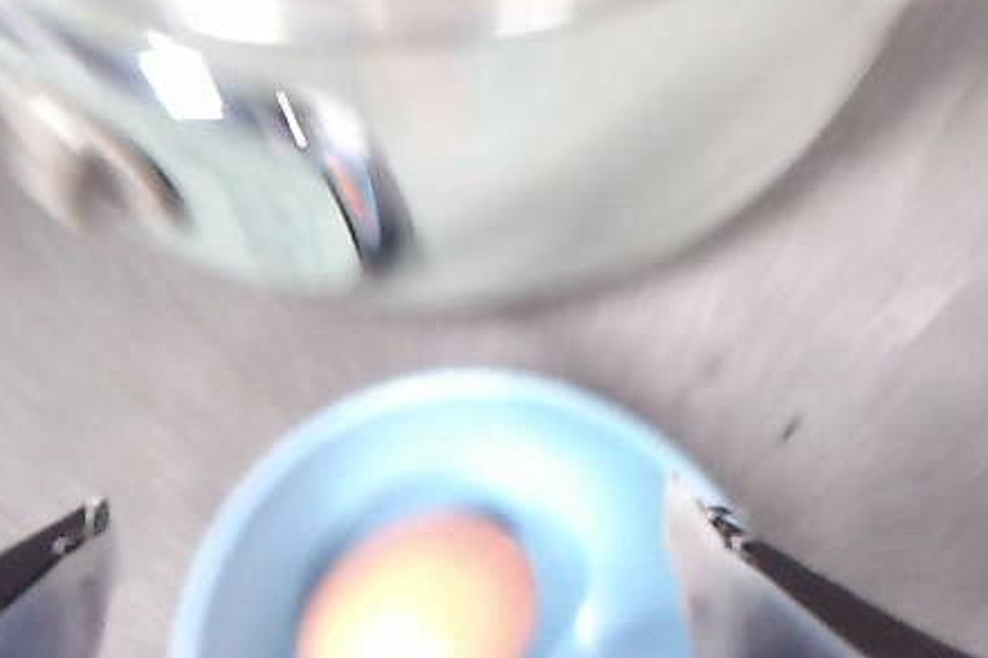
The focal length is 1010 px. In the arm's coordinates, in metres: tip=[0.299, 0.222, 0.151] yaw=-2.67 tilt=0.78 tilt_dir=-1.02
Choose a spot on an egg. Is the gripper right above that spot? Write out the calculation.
Egg: pixel (414, 632)
Spot straight below the gripper: (426, 621)
Offset right in the image ≈ -0.004 m
Offset up in the image ≈ -0.003 m
Image right, in the arm's axes = (cos(yaw), sin(yaw)) = (cos(-2.67), sin(-2.67)) = (-0.891, -0.454)
Image up, in the arm's axes = (-sin(yaw), cos(yaw)) = (0.454, -0.891)
Move = offset right × image right + offset up × image up = -0.004 × (-0.891, -0.454) + (-0.003) × (0.454, -0.891) = (0.002, 0.004) m
Target = tip + move = (0.299, 0.222) + (0.002, 0.004) = (0.301, 0.226) m
Length of the move = √(0.002² + 0.004²) = 0.004 m
Lined up (within 0.02 m)? 0.004 < 0.02, so yes
